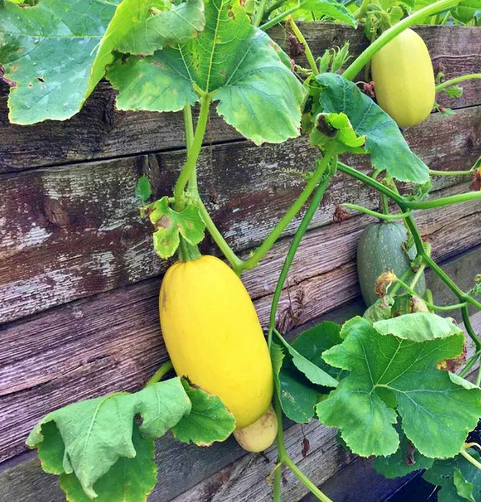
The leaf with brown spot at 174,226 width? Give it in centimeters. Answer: roughly 7cm
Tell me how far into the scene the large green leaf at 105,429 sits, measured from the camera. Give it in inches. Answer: Looks like 38in.
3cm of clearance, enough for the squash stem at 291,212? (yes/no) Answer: Yes
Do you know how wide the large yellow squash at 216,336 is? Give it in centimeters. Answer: Looks like 13cm.
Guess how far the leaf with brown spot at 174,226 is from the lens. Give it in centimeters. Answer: 104cm.
